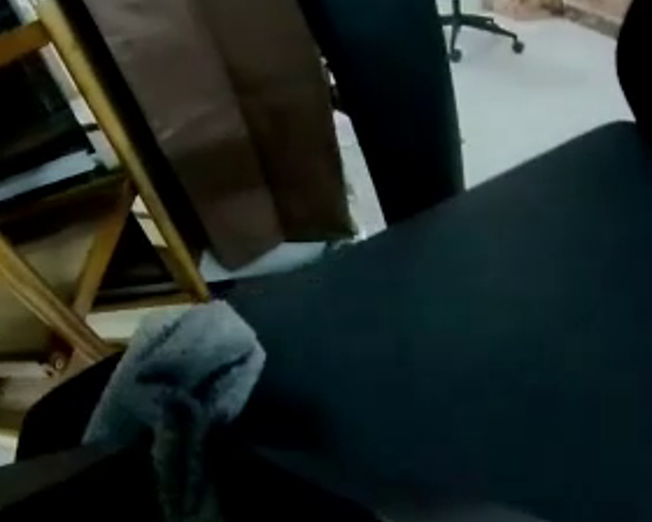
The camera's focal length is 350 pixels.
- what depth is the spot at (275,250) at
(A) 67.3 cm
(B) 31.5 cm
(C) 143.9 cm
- A
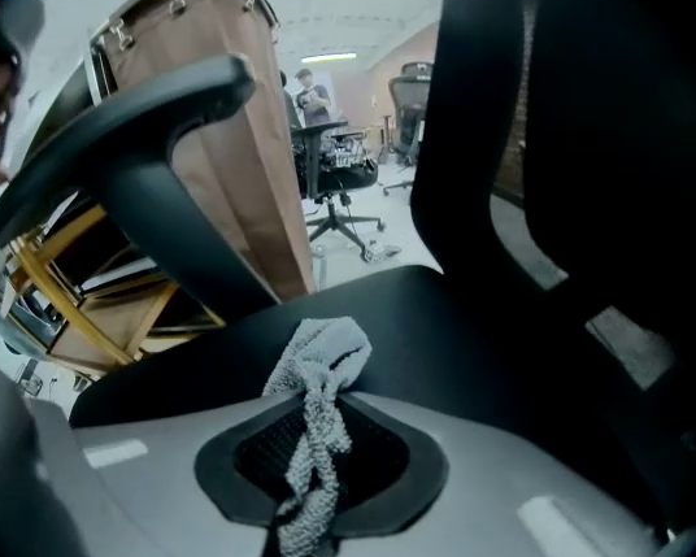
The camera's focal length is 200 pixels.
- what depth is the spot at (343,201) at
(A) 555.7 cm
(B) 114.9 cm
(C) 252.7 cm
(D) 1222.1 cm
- B
